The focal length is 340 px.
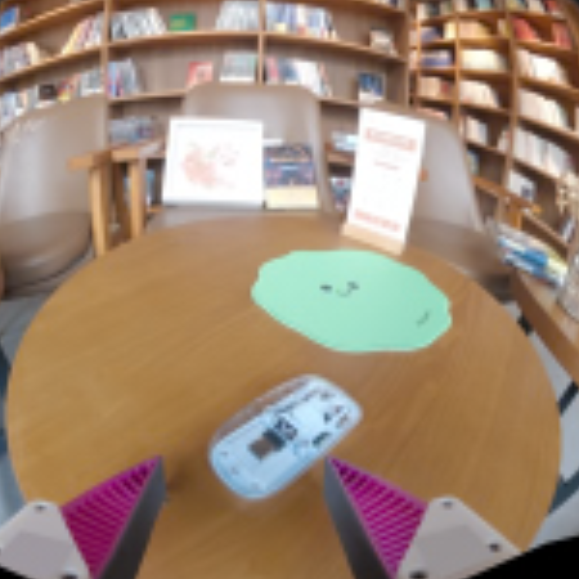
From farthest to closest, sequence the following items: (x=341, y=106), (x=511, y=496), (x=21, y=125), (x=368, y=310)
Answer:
1. (x=341, y=106)
2. (x=21, y=125)
3. (x=368, y=310)
4. (x=511, y=496)

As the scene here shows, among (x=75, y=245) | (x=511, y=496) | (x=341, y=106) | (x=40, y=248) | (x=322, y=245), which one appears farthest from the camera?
(x=341, y=106)

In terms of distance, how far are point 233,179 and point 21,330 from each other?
39.70 inches

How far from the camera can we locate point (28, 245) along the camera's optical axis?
0.677 meters

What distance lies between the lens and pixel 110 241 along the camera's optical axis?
0.816 m

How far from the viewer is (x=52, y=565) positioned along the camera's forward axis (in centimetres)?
4.7

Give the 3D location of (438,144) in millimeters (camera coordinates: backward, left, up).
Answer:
(-1143, -593, 580)

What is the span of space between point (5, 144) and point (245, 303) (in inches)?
48.10

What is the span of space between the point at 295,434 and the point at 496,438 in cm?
18.3

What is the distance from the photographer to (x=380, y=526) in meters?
0.086

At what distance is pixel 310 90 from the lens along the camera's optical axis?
103.2cm

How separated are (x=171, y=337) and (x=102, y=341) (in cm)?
6.7

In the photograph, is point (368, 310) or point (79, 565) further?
point (368, 310)

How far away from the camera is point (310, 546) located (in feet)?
0.500

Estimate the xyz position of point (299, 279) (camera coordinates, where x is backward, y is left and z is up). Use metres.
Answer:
(-0.408, -0.012, 0.012)

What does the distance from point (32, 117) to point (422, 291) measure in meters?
1.334

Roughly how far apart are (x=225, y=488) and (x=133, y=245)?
0.390 meters

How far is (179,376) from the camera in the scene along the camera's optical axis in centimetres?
25.4

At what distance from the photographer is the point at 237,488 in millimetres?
179

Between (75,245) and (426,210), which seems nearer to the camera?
(75,245)

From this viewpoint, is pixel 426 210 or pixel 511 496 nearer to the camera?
pixel 511 496

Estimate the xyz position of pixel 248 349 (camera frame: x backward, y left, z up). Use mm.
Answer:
(-293, 35, -52)

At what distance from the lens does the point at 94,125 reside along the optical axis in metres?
0.899
